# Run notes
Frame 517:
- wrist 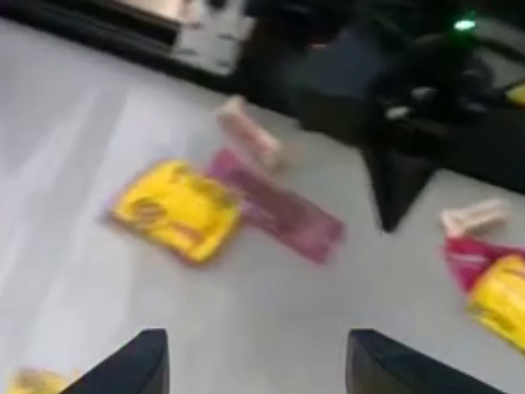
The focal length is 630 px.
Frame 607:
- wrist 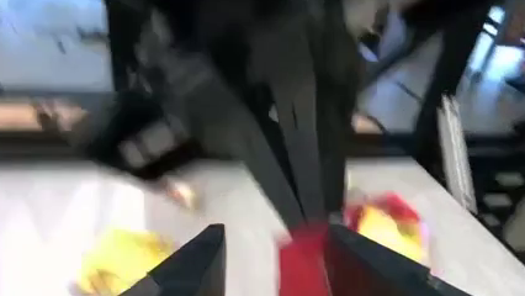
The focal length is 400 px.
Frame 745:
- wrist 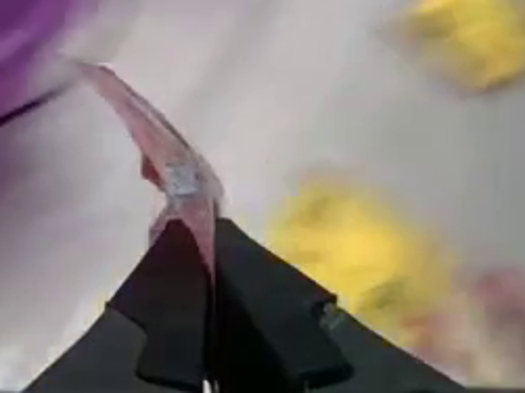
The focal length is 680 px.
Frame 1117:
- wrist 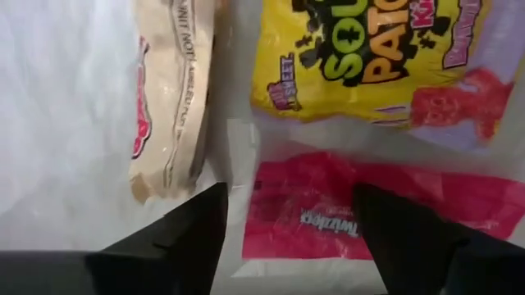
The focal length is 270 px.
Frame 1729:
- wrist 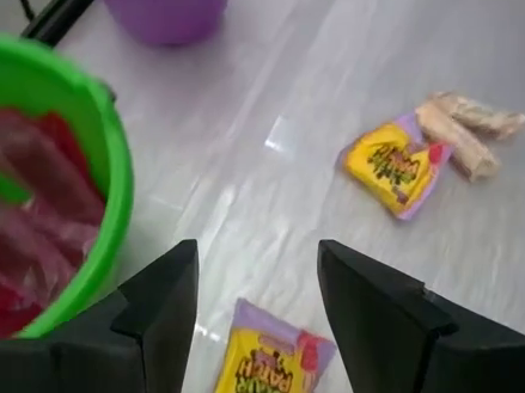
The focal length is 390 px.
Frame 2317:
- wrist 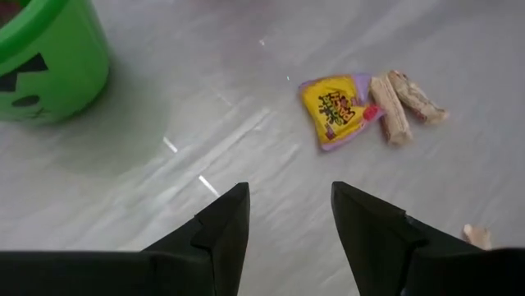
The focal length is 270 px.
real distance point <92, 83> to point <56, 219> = 11.8 cm.
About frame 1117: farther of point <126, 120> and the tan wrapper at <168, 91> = Point <126, 120>.
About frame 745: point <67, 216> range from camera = 31.1 cm.
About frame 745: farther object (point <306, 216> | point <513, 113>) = Point <513, 113>.
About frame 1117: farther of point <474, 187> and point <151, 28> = Point <474, 187>.
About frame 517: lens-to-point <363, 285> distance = 43.8 cm.
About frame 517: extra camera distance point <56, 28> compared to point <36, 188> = 14.5 cm.
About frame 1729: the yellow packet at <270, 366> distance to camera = 24.3 cm.
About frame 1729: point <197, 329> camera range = 26.6 cm.
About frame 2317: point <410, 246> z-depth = 5.8 cm.
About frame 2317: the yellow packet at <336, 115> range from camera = 27.1 cm.
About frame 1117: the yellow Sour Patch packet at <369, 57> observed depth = 6.9 cm.
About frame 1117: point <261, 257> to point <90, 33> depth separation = 4.3 cm.
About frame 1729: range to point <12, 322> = 21.4 cm.
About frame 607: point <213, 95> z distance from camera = 14.7 cm.
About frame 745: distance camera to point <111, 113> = 34.5 cm.
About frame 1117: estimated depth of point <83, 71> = 8.4 cm.
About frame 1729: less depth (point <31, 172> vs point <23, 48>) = Point <23, 48>.
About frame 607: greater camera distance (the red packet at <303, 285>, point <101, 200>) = Point <101, 200>.
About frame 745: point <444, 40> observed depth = 42.5 cm.
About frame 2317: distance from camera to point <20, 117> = 18.9 cm.
